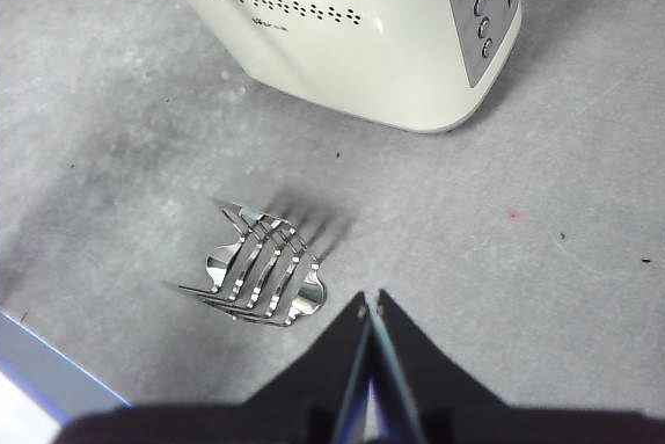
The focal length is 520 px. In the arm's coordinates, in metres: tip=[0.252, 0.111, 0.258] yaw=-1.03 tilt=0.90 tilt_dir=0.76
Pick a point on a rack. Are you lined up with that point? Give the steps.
Rack: at (263, 270)
Going straight down, the gripper lands at: (471, 432)
Error right in the picture ≈ -0.157 m
Error up in the picture ≈ 0.121 m
Picture right, in the arm's axes = (cos(yaw), sin(yaw)) = (cos(-1.03), sin(-1.03)) = (0.515, -0.857)
Picture up, in the arm's axes = (-sin(yaw), cos(yaw)) = (0.857, 0.515)
Move = error right * picture right + error up * picture up = -0.157 * (0.515, -0.857) + 0.121 * (0.857, 0.515) = (0.023, 0.197) m
New position = tip + move = (0.252, 0.111) + (0.023, 0.197) = (0.275, 0.308) m
Length of the move = sqrt(0.023^2 + 0.197^2) = 0.198 m
Lined up (within 0.02 m)? 0.198 >= 0.02, so no
